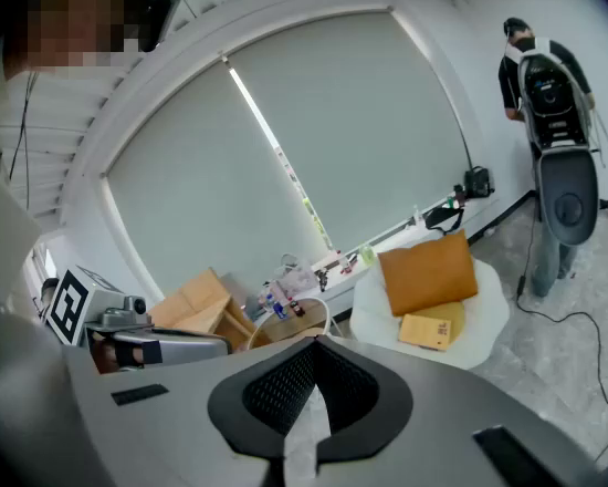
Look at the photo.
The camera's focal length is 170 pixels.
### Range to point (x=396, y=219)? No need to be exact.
1.30 meters

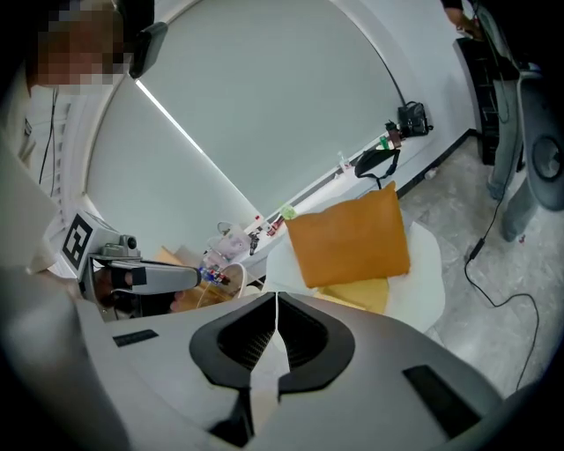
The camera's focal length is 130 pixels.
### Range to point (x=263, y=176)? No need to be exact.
0.97 meters

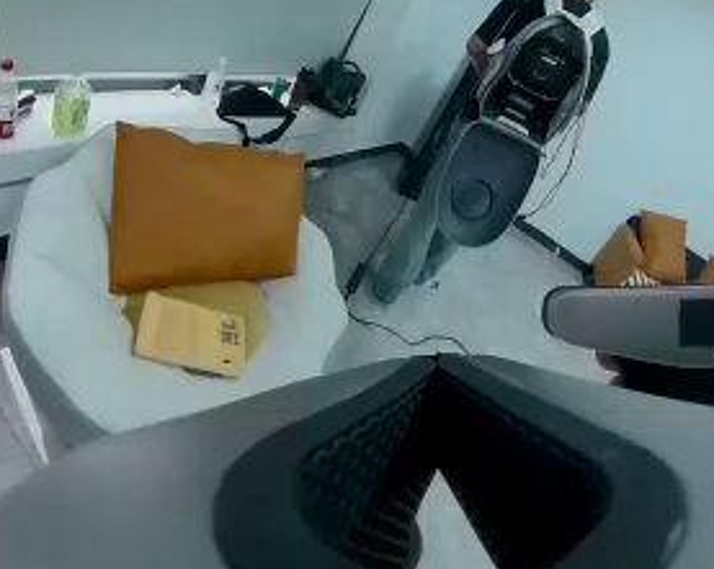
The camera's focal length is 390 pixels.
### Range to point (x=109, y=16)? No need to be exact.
0.88 meters

